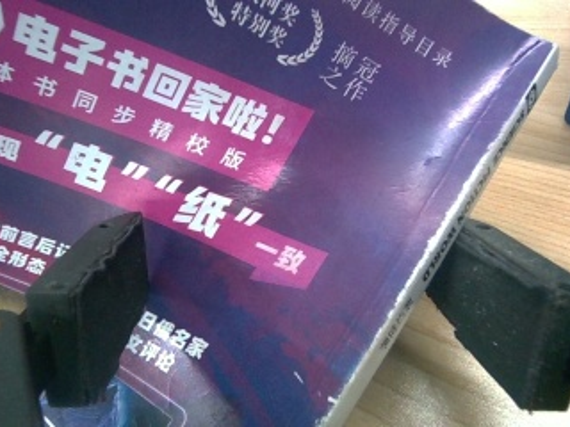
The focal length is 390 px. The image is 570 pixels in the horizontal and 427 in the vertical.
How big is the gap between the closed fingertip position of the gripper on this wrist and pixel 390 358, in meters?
0.048

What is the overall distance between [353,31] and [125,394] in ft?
0.336

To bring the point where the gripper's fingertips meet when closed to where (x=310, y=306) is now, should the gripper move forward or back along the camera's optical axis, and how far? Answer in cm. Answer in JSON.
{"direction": "back", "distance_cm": 2.3}

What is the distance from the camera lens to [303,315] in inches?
3.54

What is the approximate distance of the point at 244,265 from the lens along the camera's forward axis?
94mm

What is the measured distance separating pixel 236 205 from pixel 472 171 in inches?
2.08

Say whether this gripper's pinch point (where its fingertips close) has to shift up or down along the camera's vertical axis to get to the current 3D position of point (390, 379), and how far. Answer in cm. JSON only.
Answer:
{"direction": "down", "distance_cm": 4.0}

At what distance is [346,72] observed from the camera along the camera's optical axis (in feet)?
0.307

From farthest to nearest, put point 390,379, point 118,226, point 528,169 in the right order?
point 528,169 → point 390,379 → point 118,226

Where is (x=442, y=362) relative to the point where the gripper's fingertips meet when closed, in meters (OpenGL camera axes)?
(0.046, -0.035, -0.003)

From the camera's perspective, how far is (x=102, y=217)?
0.307ft

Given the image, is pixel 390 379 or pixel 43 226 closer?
pixel 43 226

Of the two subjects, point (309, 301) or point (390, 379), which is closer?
point (309, 301)

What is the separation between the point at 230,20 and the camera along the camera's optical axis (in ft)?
0.295

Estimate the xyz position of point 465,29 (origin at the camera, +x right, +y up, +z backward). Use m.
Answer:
(0.041, 0.043, -0.092)

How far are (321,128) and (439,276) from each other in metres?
0.043

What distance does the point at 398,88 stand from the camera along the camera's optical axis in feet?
0.307

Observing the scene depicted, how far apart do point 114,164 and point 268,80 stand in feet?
0.142

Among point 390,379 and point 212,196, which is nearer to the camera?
point 212,196

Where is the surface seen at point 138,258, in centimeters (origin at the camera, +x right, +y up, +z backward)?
(-3.2, -1.0, -8.2)

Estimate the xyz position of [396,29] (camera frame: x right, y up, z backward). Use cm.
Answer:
(2.6, 4.3, -9.2)

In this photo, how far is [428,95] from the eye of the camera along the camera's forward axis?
0.306 ft

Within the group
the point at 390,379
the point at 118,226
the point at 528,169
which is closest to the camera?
the point at 118,226

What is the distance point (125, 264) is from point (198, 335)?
0.094 ft

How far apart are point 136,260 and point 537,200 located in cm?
13.4

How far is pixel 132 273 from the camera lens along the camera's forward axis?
78 mm

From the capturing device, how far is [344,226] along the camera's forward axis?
9.3cm
